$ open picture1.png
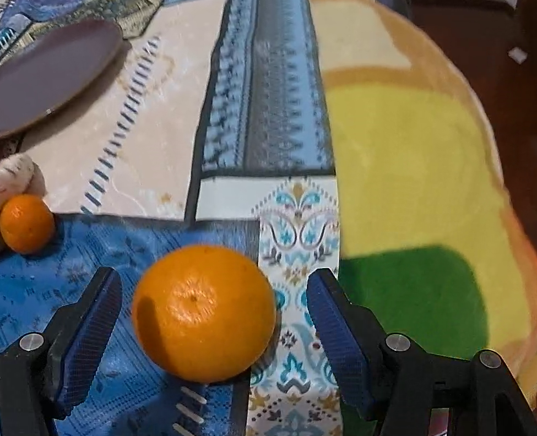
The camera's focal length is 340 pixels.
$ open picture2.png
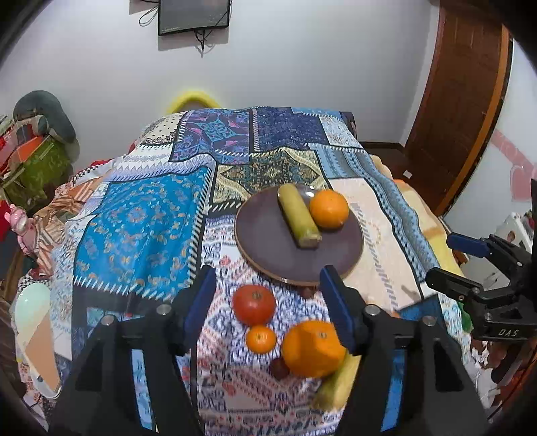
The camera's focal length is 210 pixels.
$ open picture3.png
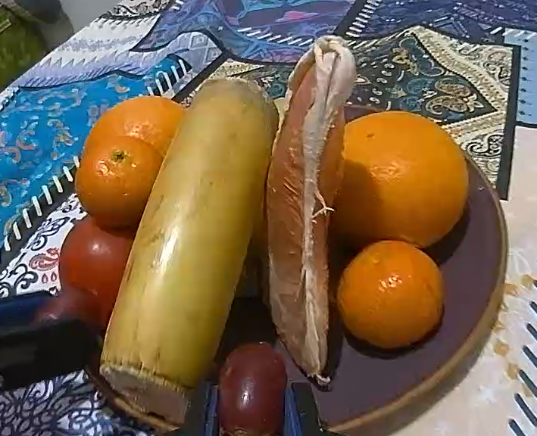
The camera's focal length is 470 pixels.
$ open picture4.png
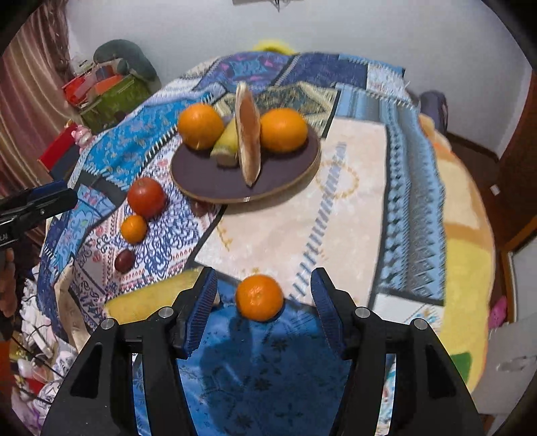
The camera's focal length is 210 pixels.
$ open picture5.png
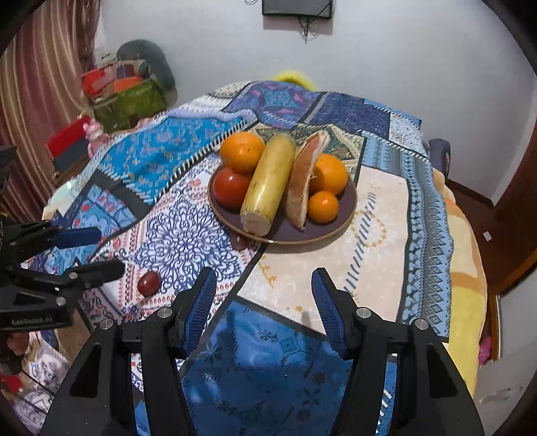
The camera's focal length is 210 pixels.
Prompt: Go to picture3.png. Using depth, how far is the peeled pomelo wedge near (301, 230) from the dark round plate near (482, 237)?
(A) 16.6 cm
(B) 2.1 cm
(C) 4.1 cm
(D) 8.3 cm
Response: (D)

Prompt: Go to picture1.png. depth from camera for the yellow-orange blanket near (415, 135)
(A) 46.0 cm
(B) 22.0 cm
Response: (B)

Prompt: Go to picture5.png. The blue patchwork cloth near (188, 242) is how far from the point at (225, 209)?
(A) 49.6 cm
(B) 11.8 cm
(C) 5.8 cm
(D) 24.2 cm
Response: (C)

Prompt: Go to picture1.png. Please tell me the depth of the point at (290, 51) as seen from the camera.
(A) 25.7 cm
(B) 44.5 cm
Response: (A)

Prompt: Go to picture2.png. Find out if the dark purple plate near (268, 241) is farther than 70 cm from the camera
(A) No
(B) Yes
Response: (A)

